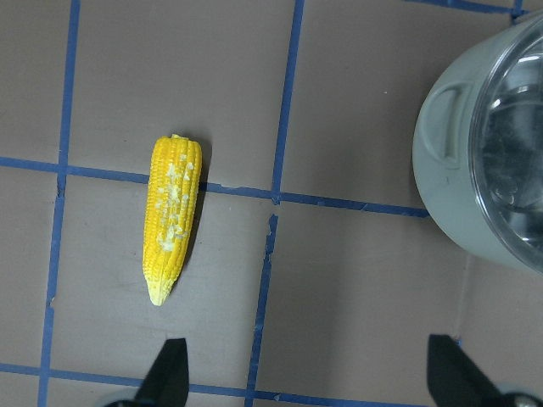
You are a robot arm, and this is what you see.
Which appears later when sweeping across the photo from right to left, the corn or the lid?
the corn
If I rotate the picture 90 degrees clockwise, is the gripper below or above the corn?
below
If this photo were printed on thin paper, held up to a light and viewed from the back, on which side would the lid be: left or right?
left
